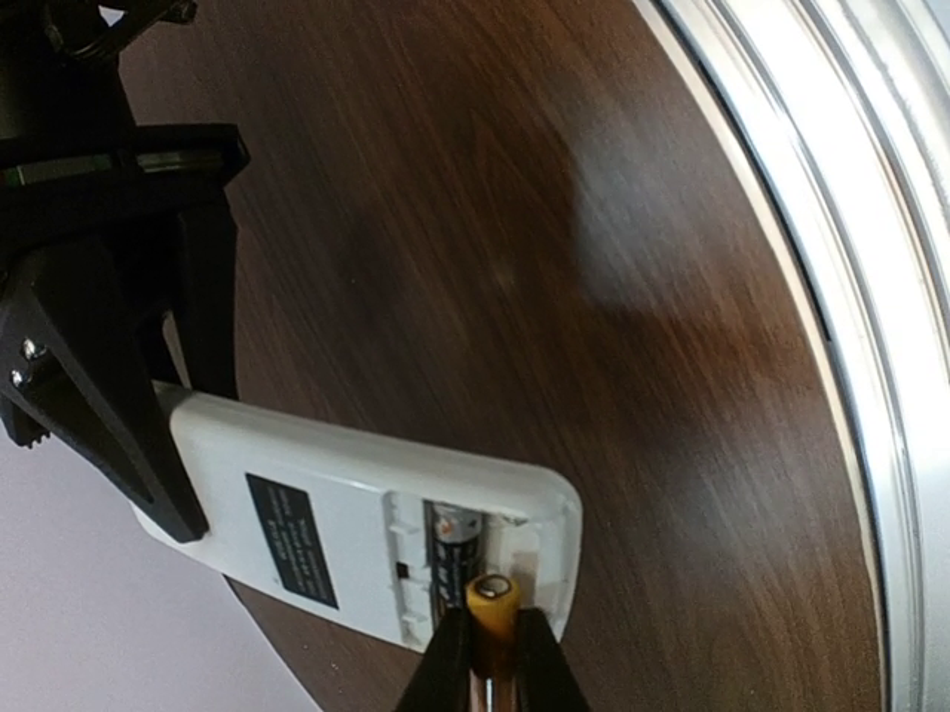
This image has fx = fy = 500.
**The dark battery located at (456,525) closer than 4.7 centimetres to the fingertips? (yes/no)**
Yes

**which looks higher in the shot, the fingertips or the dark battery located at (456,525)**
The dark battery located at (456,525)

